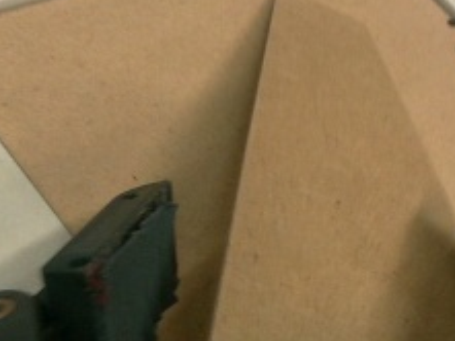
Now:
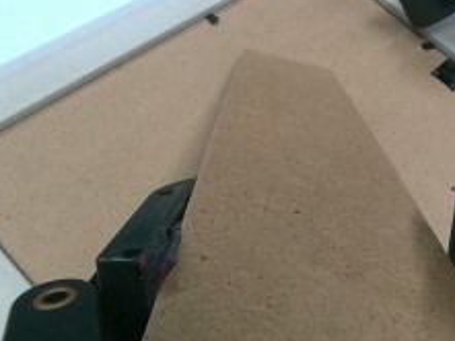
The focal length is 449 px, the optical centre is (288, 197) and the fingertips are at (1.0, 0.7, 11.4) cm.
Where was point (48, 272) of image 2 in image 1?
[49, 172]
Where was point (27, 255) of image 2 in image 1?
[26, 150]
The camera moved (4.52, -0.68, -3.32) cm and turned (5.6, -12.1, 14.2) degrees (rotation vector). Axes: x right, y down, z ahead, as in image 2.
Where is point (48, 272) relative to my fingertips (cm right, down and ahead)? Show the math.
In image 1: (49, 172)
Lens distortion: small
With the camera's turn undone = (49, 172) rotated by (-5.6, 12.1, -14.2) degrees = (164, 260)
Shift in x = 164 − 48 = 116 px
Pixels from centre = 164 − 288 = -124 px
Depth = (focal length × move right − pixels from centre × move ahead) / shift = (449 × 4.52 − (-124) × (-3.32)) / 116 = (2029.48 − 411.68) / 116 = 1617.8 / 116 = 13.9 cm
Right of the camera = (x − centre x) × depth / focal length = (48 − 288) × 13.9 / 449 = -7.4 cm
Down from the camera = (y − centre y) × depth / focal length = (272 − 197) × 13.9 / 449 = 2.3 cm
From the fingertips = (right, down, depth) − fingertips = (-7.4, 2.3, 13.9) − (1.0, 0.7, 11.4) = (-8.4, 1.6, 2.5) cm
Is that point where the fingertips would close? no
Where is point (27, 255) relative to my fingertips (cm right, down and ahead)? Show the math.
In image 1: (26, 150)
Lens distortion: small
With the camera's turn undone = (26, 150) rotated by (-5.6, 12.1, -14.2) degrees = (142, 245)
Shift in x = 142 − 27 = 115 px
Pixels from centre = 142 − 288 = -146 px
Depth = (focal length × move right − pixels from centre × move ahead) / shift = (449 × 4.52 − (-146) × (-3.32)) / 115 = (2029.48 − 484.72) / 115 = 1544.76 / 115 = 13.4 cm
Right of the camera = (x − centre x) × depth / focal length = (27 − 288) × 13.4 / 449 = -7.8 cm
Down from the camera = (y − centre y) × depth / focal length = (255 − 197) × 13.4 / 449 = 1.7 cm
From the fingertips = (right, down, depth) − fingertips = (-7.8, 1.7, 13.4) − (1.0, 0.7, 11.4) = (-8.8, 1.0, 2.0) cm
Is that point where the fingertips would close? no
